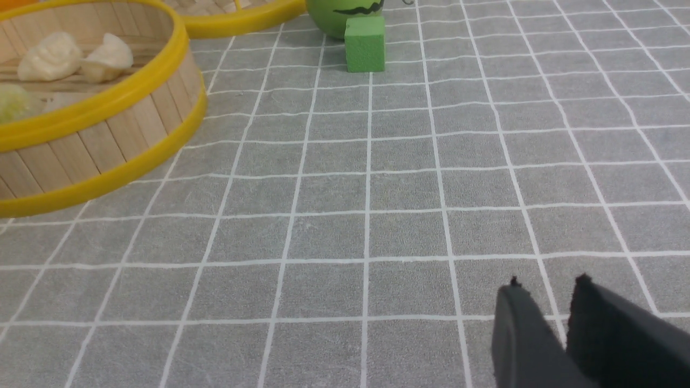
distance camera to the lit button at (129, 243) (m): Not in frame
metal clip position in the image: Metal clip not found
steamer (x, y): (107, 129)
